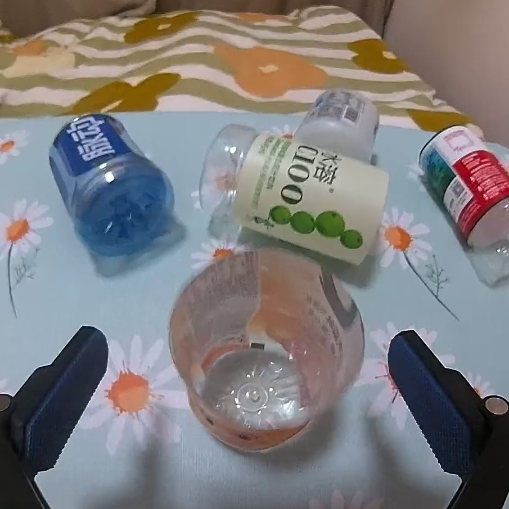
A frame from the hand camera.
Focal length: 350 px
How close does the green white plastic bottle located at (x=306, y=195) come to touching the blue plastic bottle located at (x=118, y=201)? about 1.7 centimeters
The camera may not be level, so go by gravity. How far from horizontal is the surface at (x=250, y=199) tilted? about 70°
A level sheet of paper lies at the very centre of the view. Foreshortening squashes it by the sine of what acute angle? about 53°
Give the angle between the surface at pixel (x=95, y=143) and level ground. about 3°
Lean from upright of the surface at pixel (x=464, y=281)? about 90°
